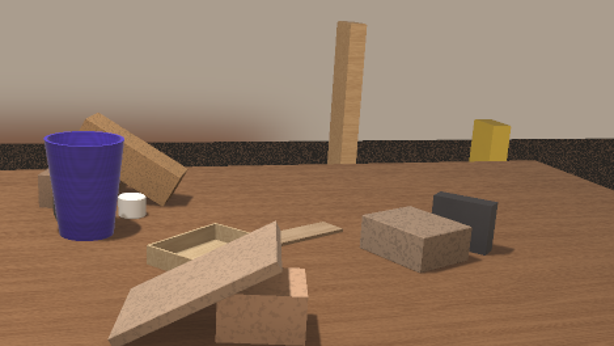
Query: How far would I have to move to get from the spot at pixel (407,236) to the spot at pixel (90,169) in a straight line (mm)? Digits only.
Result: 311
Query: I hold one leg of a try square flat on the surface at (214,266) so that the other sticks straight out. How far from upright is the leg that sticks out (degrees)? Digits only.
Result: 29
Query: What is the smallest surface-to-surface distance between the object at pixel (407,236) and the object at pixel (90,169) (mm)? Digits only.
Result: 249
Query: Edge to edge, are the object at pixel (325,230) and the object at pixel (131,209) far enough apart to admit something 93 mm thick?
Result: yep
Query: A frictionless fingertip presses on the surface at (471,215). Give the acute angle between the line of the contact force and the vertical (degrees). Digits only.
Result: 90
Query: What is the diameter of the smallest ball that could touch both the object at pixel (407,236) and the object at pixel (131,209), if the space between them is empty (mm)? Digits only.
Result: 244
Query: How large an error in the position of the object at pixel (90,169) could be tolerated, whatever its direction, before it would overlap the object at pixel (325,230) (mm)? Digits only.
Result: 143
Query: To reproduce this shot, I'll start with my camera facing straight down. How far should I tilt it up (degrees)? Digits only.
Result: 77
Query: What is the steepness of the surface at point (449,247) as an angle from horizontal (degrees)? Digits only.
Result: 90
